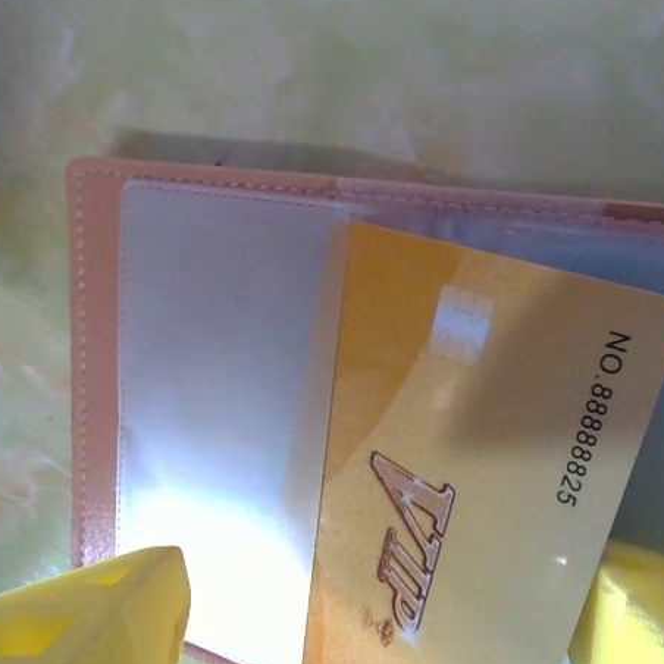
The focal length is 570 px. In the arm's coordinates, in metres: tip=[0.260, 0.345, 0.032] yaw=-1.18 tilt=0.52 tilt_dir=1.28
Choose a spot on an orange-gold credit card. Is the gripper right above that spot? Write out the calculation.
Orange-gold credit card: at (488, 475)
Spot straight below the gripper: (373, 563)
Gap right in the picture: about 0.019 m
Gap up in the picture: about 0.018 m
Picture right, in the arm's axes = (cos(yaw), sin(yaw)) = (cos(-1.18), sin(-1.18)) = (0.381, -0.925)
Picture up, in the arm's axes = (-sin(yaw), cos(yaw)) = (0.925, 0.381)
Move = gap right * picture right + gap up * picture up = 0.019 * (0.381, -0.925) + 0.018 * (0.925, 0.381) = (0.024, -0.011) m
Target = tip + move = (0.260, 0.345) + (0.024, -0.011) = (0.284, 0.334) m
Distance to move = sqrt(0.024^2 + (-0.011)^2) = 0.026 m
Lined up (within 0.02 m)? 0.026 >= 0.02, so no
